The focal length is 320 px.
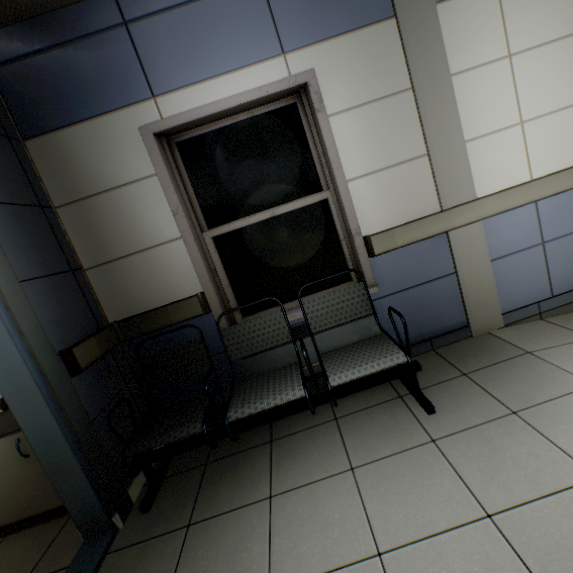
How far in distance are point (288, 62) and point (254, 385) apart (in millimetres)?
2357

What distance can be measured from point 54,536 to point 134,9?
3625 millimetres

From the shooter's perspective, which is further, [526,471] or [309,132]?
[309,132]

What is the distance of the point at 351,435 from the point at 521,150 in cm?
259

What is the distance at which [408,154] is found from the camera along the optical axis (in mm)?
2521

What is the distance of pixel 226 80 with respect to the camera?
238cm

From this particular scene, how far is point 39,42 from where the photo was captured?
7.56 feet

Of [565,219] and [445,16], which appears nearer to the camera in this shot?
[445,16]

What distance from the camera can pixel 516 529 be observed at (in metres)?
1.28

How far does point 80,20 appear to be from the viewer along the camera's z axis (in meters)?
2.29

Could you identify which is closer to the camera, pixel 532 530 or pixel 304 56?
pixel 532 530

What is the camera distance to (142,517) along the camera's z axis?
2.08m

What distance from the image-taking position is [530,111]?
249 cm

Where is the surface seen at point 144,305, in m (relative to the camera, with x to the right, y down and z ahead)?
(-1.15, 0.16, 2.67)

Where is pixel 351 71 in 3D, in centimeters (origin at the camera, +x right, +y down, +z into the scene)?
(49, -161, 240)

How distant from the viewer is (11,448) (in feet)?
7.30

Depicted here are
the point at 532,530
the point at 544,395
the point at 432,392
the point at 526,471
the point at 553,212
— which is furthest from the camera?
the point at 553,212

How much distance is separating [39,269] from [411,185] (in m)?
2.73

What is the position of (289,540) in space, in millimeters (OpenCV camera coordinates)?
(17, 1244, 1589)

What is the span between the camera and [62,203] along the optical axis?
2.50m

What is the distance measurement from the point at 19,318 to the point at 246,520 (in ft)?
5.52

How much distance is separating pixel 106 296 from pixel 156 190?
938mm

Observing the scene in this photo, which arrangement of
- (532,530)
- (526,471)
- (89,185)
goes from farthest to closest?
(89,185) > (526,471) > (532,530)
